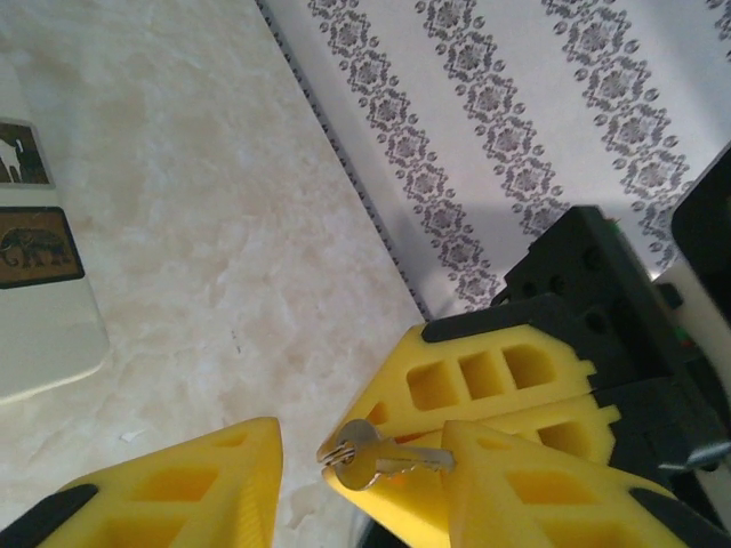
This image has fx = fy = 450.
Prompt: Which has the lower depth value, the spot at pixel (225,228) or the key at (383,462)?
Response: The closer one is the key at (383,462).

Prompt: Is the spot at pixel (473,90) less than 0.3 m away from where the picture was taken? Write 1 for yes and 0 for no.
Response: 0

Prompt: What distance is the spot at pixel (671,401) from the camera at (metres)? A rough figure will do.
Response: Looks like 0.10 m.

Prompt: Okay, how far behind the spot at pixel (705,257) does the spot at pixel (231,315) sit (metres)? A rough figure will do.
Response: Something like 0.30 m.

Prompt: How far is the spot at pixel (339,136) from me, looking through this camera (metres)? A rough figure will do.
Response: Its depth is about 0.70 m.

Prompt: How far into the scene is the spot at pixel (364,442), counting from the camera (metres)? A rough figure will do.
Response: Looks like 0.10 m.

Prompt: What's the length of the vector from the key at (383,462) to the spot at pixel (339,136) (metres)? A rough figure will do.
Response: Best guess: 0.66 m.

